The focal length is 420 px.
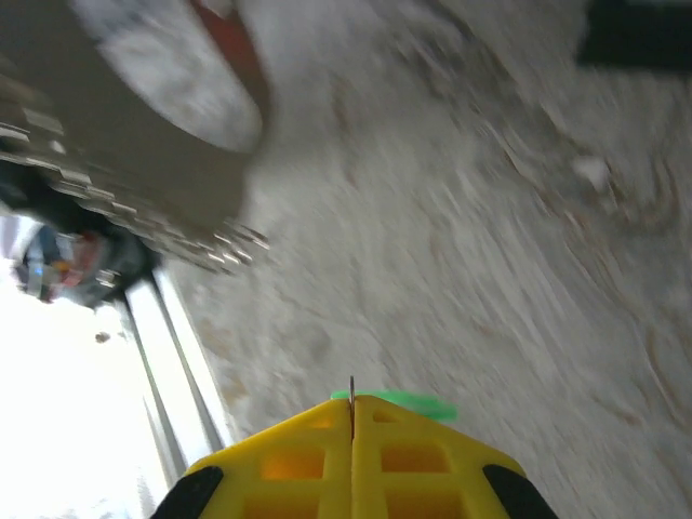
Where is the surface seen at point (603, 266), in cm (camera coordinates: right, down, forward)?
(15.1, 0.4, 24.6)

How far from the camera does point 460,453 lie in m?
0.07

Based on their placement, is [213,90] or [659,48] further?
[213,90]

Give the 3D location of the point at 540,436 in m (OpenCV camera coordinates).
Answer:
(0.103, 0.094, 0.224)

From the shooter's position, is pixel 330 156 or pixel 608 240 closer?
pixel 608 240

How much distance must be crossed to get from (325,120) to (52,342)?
307 mm

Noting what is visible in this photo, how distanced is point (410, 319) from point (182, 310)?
0.18 meters

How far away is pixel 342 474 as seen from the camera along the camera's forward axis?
6.2cm

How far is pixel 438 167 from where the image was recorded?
309 mm

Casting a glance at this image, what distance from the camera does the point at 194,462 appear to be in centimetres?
28.1

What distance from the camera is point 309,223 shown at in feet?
1.07

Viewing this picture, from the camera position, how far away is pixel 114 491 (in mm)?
292

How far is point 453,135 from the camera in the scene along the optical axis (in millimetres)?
315

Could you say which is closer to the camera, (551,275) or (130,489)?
(551,275)

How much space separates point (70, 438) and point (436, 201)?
0.33 metres

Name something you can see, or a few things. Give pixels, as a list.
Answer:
- keys (407, 404)

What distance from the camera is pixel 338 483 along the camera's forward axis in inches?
2.35

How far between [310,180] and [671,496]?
0.29 meters
